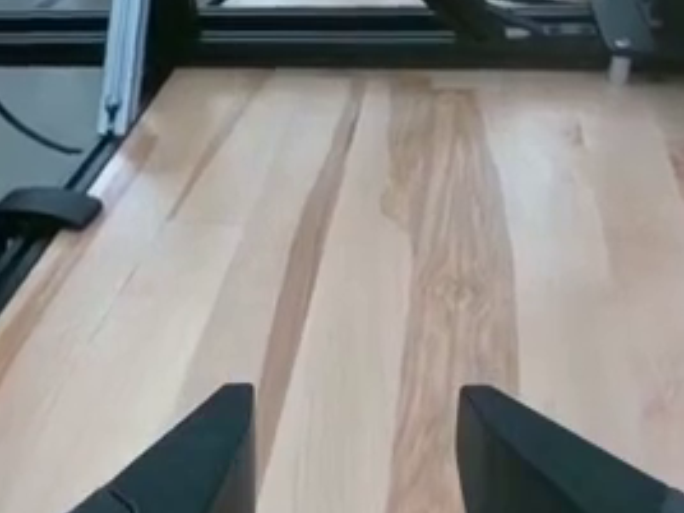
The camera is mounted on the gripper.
What's the distance from my viewpoint to pixel x=37, y=447 in centimeters? No need to be exact. -> 31
How far is pixel x=348, y=368 from pixel x=128, y=504 in centimeters? No need to be exact. -> 27
Compute the depth of pixel x=524, y=396 in camera coordinates. (in centimeters) No need to be exact. -> 33
I need to know which is nearer the camera, pixel x=128, y=504 or pixel x=80, y=478. -> pixel x=128, y=504
From pixel x=80, y=478, how far is pixel x=271, y=213 in centimeters? No need to be exact. -> 19
From where this photo was taken, how far away is pixel x=271, y=213 in centimeters? No need to be exact. -> 44
How much distance separates the camera from pixel x=233, y=261 in centimeters? No need to be exact. -> 40
Between pixel x=37, y=447 and pixel x=233, y=261, how far is it in centimeters? No need to be exact. -> 14
